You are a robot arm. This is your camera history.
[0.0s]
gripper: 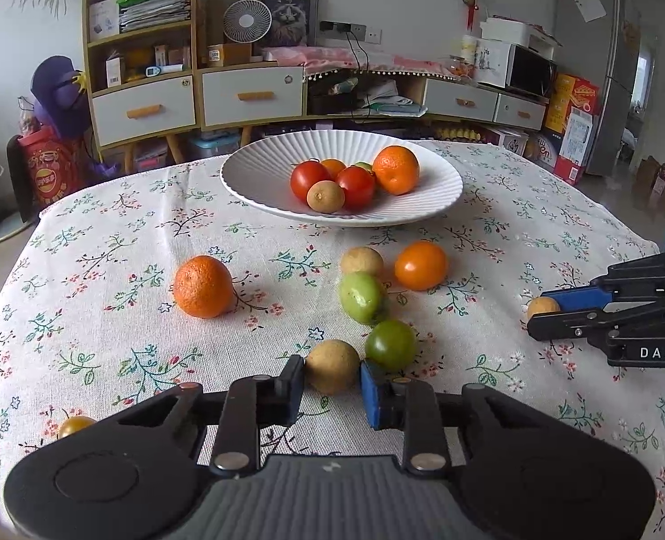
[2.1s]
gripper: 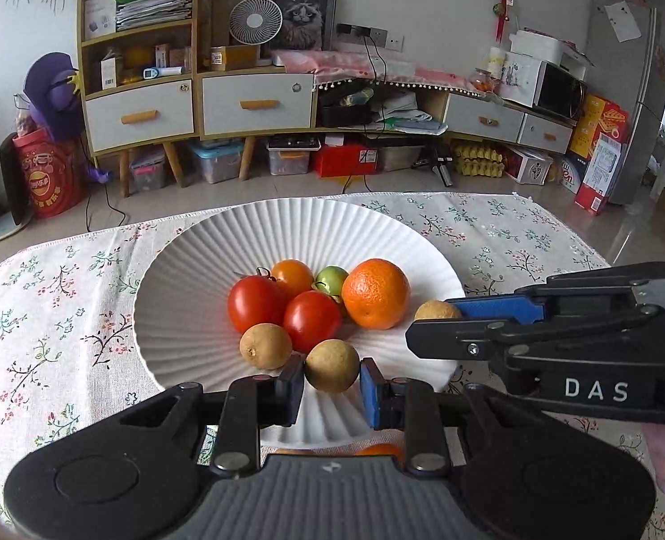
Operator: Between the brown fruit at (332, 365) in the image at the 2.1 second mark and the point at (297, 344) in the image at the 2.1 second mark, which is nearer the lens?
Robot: The nearer one is the brown fruit at (332, 365) in the image at the 2.1 second mark.
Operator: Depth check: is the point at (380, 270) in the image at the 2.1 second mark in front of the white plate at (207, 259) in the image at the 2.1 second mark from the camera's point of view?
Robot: yes
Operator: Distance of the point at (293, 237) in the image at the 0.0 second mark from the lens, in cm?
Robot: The point at (293, 237) in the image at the 0.0 second mark sits about 25.5 cm away.
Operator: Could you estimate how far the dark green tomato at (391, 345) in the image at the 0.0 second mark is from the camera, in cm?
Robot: I'd say 15.6 cm.
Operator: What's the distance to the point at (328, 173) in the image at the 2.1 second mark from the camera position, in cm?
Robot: Looks like 119.5 cm.
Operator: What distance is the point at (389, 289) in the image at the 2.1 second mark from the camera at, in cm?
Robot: Approximately 18.5 cm.
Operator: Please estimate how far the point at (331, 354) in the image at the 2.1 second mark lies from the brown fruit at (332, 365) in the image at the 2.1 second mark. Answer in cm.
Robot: roughly 0.5 cm
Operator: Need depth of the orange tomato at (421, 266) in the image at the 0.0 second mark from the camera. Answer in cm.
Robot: Approximately 20.6 cm.
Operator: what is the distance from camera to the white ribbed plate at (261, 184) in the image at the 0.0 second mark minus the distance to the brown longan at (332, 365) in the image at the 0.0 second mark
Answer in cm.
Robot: By about 13.4 cm.
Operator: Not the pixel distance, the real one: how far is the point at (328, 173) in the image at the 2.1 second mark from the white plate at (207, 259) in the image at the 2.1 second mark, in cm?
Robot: They're about 102.6 cm apart.
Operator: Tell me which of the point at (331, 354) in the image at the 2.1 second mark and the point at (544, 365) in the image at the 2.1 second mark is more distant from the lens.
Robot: The point at (331, 354) in the image at the 2.1 second mark is more distant.
